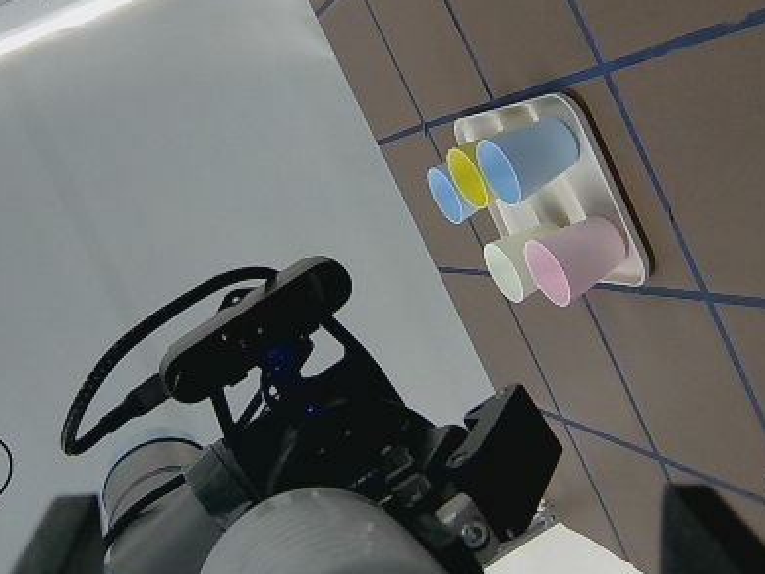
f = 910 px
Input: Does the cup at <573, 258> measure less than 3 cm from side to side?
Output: No
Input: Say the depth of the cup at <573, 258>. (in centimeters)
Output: ~92.5 cm
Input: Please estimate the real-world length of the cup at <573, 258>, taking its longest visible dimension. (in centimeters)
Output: ~9.9 cm
